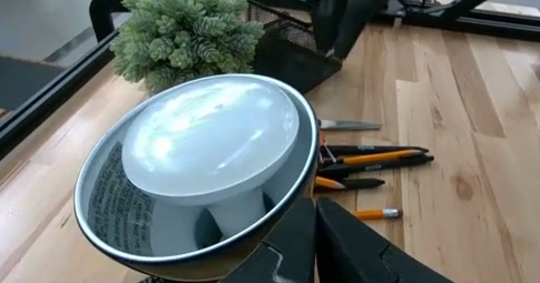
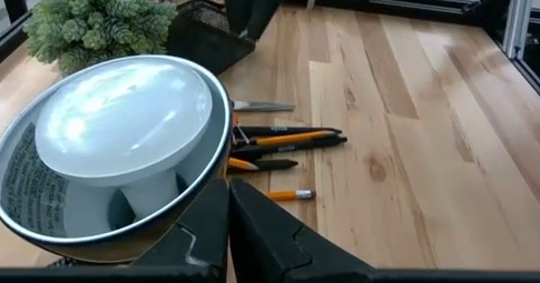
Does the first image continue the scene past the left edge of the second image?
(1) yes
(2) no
(1)
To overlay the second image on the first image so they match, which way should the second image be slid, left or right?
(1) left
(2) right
(2)
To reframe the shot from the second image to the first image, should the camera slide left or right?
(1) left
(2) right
(1)
